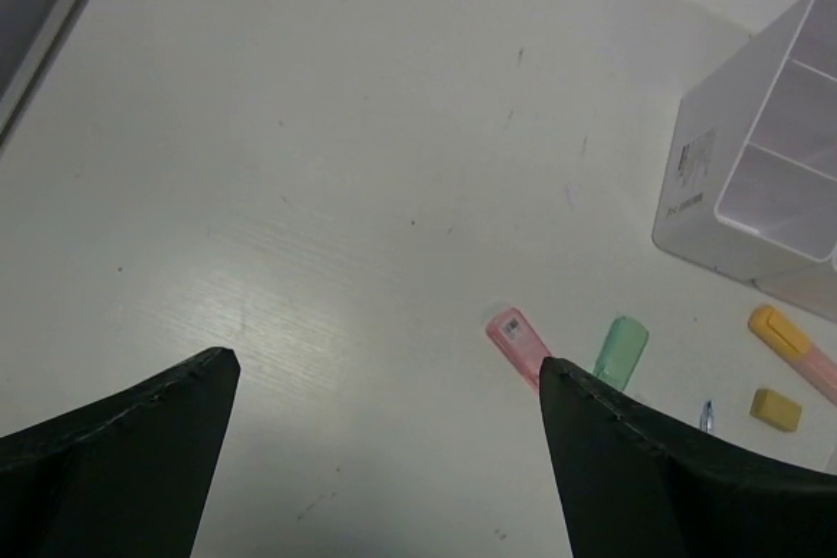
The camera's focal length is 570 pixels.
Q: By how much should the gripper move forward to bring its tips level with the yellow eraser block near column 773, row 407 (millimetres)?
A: 129
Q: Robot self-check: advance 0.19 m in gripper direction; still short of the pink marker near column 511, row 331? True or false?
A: False
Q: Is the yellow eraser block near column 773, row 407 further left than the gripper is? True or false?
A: False
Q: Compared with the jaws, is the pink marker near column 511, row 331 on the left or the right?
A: right
